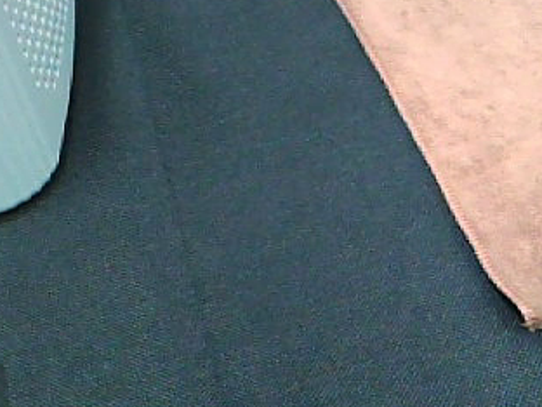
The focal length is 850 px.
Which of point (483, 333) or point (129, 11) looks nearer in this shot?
point (483, 333)

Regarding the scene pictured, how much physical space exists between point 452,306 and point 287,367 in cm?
8.4

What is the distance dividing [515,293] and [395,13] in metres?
0.22

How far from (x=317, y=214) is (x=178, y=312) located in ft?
0.29

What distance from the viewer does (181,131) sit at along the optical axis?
0.50 meters

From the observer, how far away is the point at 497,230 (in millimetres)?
434

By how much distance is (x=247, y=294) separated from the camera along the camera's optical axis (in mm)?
426

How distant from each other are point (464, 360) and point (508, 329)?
27 millimetres

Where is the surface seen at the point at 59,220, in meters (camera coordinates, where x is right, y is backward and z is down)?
(-0.115, -0.470, 0.009)

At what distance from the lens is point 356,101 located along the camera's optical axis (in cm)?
50.1

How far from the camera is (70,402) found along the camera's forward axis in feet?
1.31

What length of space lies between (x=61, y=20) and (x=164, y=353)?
209mm

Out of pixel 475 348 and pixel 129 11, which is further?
pixel 129 11

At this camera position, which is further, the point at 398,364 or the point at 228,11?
the point at 228,11

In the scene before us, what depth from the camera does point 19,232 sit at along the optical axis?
0.47 meters

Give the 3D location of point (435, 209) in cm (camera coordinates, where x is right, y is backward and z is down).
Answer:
(8.6, -44.7, 0.3)

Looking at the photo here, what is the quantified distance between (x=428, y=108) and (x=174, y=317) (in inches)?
7.49

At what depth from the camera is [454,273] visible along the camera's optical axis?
42.0cm

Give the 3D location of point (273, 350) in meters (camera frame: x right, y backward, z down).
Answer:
(0.001, -0.405, 0.069)

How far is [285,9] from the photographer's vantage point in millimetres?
562

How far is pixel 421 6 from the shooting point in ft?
1.81
